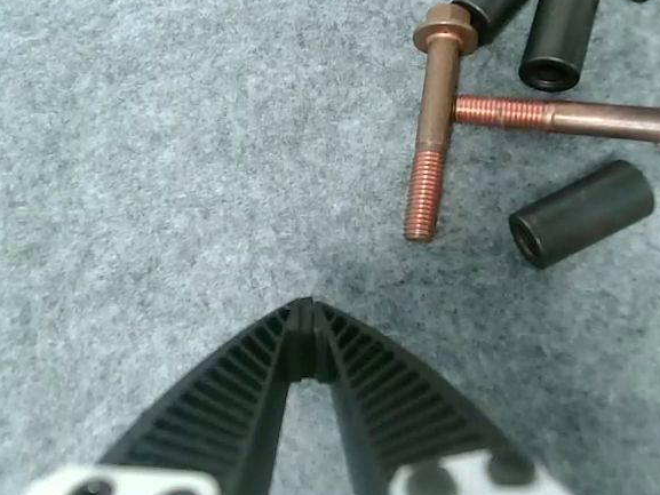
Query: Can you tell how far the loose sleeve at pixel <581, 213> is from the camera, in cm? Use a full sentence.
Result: Relative to the camera, the loose sleeve at pixel <581, 213> sits at a depth of 13.8 cm.
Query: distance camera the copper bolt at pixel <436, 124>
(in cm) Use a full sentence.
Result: The camera sees the copper bolt at pixel <436, 124> at a depth of 15.9 cm.
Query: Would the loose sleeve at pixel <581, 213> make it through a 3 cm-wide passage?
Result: Yes.
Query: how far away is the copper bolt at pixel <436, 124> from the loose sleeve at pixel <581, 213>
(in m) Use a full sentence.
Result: The distance of the loose sleeve at pixel <581, 213> from the copper bolt at pixel <436, 124> is about 0.049 m.
